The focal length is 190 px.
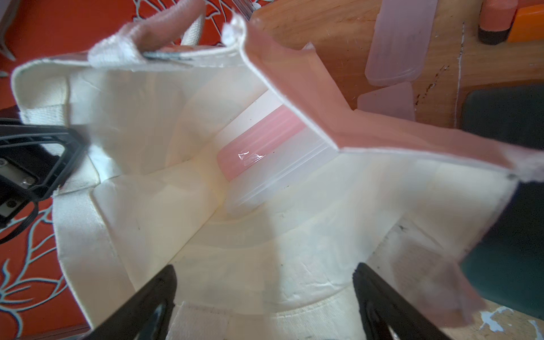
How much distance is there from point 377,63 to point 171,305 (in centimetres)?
39.4

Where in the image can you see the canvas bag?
(132,133)

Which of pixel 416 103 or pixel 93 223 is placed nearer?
pixel 93 223

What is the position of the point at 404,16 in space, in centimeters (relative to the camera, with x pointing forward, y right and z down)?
(31.3, 22.8, -23.0)

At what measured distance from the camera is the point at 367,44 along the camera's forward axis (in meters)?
0.341

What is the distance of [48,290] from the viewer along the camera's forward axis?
1.512 ft

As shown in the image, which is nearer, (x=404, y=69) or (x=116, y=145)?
(x=116, y=145)

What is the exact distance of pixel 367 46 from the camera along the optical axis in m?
0.341

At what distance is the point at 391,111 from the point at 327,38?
224 mm

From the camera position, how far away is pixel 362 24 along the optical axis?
36.1 centimetres

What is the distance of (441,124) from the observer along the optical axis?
0.241 meters

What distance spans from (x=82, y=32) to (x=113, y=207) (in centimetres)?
44.2

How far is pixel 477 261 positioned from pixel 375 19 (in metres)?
0.371

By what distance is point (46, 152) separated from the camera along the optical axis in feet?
0.563

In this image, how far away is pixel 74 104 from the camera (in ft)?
0.545

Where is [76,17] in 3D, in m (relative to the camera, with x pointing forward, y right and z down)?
(0.397, -0.398, -0.290)

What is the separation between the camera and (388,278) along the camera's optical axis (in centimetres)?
12.5
